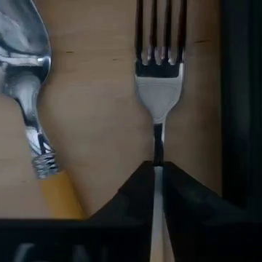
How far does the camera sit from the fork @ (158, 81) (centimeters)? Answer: 10.3 centimeters
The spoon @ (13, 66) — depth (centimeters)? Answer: 10.2 centimeters
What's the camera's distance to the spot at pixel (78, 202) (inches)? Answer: 4.5 inches
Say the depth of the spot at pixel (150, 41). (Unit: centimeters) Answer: 10.1 centimeters
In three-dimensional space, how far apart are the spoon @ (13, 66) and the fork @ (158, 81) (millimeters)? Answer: 62 millimeters
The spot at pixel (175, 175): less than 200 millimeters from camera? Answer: yes
